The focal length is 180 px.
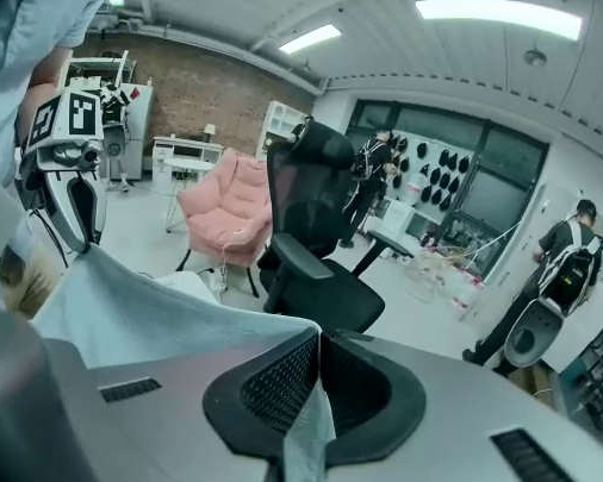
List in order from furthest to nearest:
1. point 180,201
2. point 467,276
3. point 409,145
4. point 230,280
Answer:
1. point 409,145
2. point 467,276
3. point 230,280
4. point 180,201

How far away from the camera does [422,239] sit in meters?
2.345

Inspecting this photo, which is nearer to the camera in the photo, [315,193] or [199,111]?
[315,193]

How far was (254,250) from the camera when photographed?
45.26 inches

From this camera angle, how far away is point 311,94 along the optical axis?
360.8 cm

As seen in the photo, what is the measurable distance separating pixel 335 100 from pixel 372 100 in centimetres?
80.3

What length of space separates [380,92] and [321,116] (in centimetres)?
149.2

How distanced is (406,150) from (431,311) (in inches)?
101.90

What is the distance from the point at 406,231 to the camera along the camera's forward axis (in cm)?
267.3

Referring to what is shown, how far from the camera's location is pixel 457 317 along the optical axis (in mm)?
1503

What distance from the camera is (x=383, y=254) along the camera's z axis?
2489 millimetres

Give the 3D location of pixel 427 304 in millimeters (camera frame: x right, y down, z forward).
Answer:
(1422, 729, 1699)

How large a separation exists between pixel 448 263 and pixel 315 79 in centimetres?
453.3

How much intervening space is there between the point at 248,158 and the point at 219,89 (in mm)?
2882

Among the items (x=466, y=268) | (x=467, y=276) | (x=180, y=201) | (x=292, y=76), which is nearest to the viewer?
(x=180, y=201)

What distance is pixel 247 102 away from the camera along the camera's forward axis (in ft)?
10.340

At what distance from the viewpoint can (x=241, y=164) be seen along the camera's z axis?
140.6 cm

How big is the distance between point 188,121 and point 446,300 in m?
5.007

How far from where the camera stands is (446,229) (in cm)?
216.0

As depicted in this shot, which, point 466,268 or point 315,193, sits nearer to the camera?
point 315,193

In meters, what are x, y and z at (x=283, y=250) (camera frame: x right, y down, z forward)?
(-0.051, 0.027, 0.498)

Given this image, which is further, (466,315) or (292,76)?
(292,76)

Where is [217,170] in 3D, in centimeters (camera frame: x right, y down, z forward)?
(-66.7, -54.9, 131.5)
